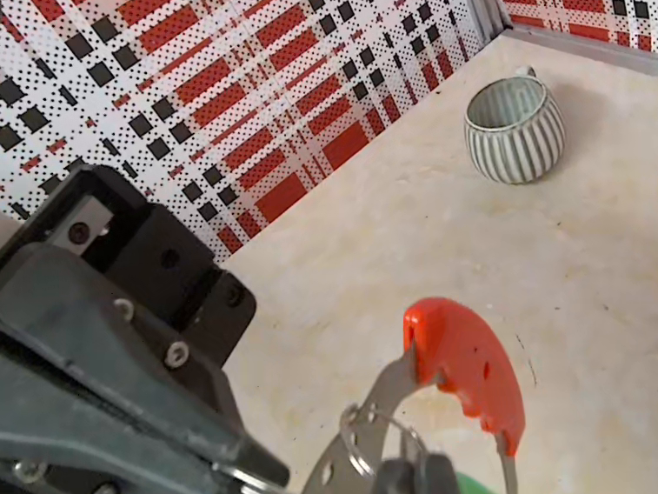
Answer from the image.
1. is the ribbed grey cup more than 0.22 m across
True or false?
False
2. which way should the ribbed grey cup move sideways to be horizontally centered in the image? one word please.
Left
